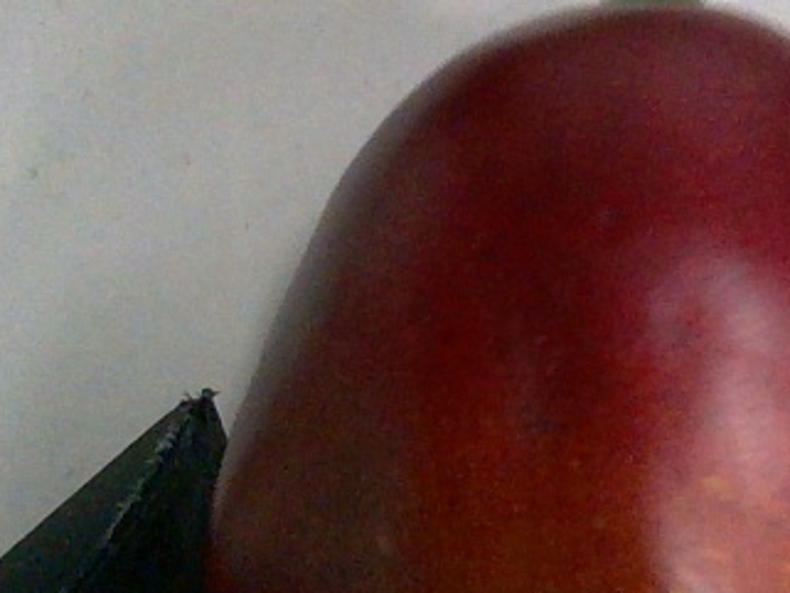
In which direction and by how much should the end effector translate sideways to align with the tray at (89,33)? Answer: 6.7 centimetres left.
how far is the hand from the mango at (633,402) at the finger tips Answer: Roughly 3.3 centimetres.
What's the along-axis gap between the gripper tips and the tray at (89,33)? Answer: Roughly 5.0 centimetres.
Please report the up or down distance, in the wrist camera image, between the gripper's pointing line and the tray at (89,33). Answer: 2.3 centimetres up.
